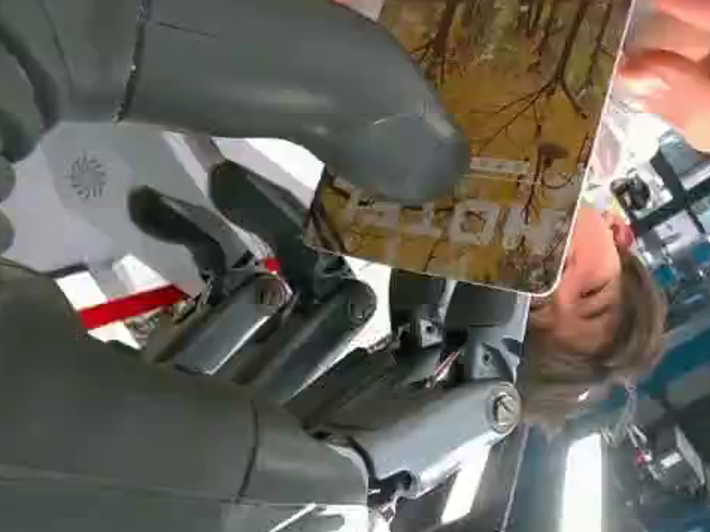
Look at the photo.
### For pixel x=670, y=528 and pixel x=522, y=507, which is farther from the camera?
Pixel x=522, y=507.

### Pixel x=117, y=197: more than 60 cm from the lens or not? (yes/no)
Yes.

### Give me the depth of pixel x=84, y=152.
152 cm.

